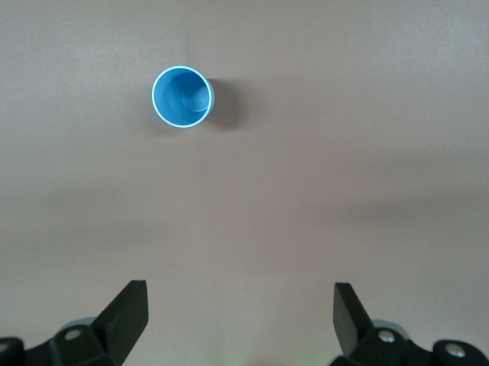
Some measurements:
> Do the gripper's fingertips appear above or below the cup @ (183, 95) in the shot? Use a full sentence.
In the shot, the gripper's fingertips are below the cup @ (183, 95).
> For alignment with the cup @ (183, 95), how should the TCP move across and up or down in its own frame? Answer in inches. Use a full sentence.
It's 4.6 in to the left and 5.7 in up in the gripper's frame.
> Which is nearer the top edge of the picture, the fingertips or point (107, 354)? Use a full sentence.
The fingertips are closer to the top edge than point (107, 354).
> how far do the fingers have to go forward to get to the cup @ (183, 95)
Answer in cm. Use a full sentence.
Measured along the approach axis, the fingertips are short of the cup @ (183, 95) by 36.5 cm.
